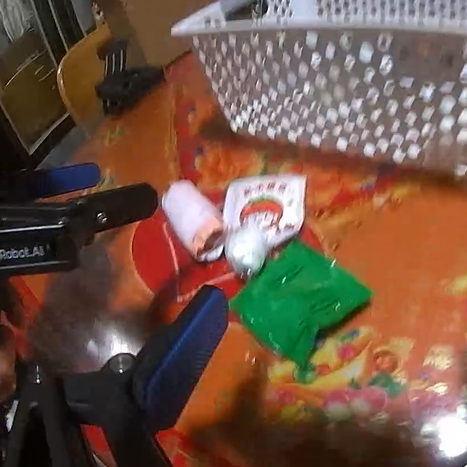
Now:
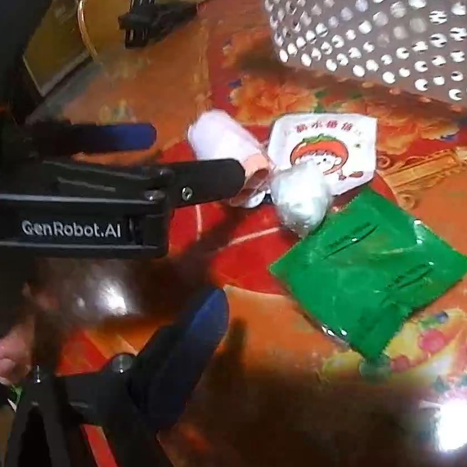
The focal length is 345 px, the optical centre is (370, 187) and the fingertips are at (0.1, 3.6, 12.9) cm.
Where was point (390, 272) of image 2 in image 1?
[308, 302]
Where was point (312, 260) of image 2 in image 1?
[256, 296]
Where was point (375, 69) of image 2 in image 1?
[304, 135]
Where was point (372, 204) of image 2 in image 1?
[300, 250]
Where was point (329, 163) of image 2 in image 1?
[269, 219]
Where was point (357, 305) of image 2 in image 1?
[285, 327]
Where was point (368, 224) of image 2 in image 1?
[295, 267]
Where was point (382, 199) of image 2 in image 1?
[307, 245]
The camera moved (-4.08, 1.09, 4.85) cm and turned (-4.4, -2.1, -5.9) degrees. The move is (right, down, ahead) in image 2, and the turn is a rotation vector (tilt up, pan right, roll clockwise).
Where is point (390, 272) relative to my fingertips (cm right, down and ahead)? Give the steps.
In image 1: (308, 302)
Lens distortion: small
Corrected for the turn = (308, 302) rotated by (4.4, 2.1, 5.9) degrees = (312, 267)
Shift in x = 312 - 390 = -78 px
Pixels from centre = 312 - 370 = -58 px
Depth = (focal length × move right - pixels from centre × move ahead) / shift = (345 × (-4.08) - (-58) × 4.85) / (-78) = (-1407.6 - (-281.3)) / (-78) = -1126.3 / (-78) = 14.4 cm
Right of the camera = (x - centre x) × depth / focal length = (390 - 370) × 14.4 / 345 = 0.8 cm
Down from the camera = (y - centre y) × depth / focal length = (272 - 187) × 14.4 / 345 = 3.5 cm
From the fingertips = (right, down, depth) - fingertips = (0.8, 3.5, 14.4) - (0.1, 3.6, 12.9) = (0.7, -0.1, 1.5) cm
Between the fingers? no
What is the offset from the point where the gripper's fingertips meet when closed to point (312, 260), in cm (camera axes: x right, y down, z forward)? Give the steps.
In image 1: (256, 296)
Lens distortion: too large to triangulate
Depth ≈ 14.6 cm
Right of the camera = (x - centre x) × depth / focal length = (312 - 370) × 14.6 / 345 = -2.5 cm
Down from the camera = (y - centre y) × depth / focal length = (260 - 187) × 14.6 / 345 = 3.1 cm
From the fingertips = (right, down, depth) - fingertips = (-2.5, 3.1, 14.6) - (0.1, 3.6, 12.9) = (-2.6, -0.5, 1.7) cm
Between the fingers? no
